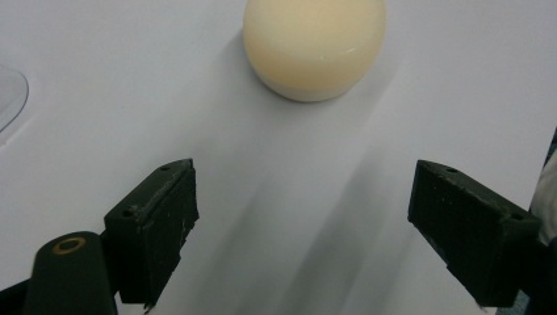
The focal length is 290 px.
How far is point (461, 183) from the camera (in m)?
0.077
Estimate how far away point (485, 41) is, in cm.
16.2
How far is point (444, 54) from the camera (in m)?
0.159
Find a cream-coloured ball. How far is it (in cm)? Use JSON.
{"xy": [314, 38], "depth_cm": 11.9}
